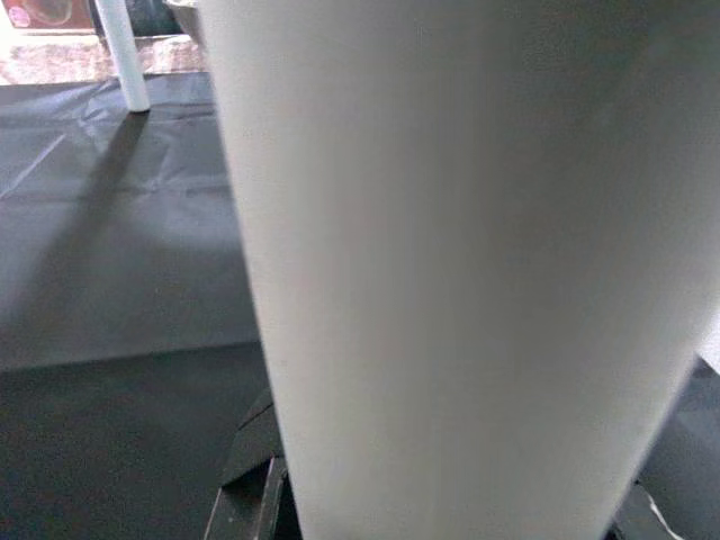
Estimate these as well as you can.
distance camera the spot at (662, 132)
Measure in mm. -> 36 millimetres, roughly.
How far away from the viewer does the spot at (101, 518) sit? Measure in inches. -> It's roughly 7 inches from the lens.
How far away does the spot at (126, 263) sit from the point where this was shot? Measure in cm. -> The spot at (126, 263) sits about 27 centimetres away.
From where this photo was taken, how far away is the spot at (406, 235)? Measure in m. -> Estimated at 0.04 metres.
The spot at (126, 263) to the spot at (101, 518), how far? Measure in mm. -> I'd say 146 millimetres.
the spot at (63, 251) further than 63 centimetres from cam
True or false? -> False
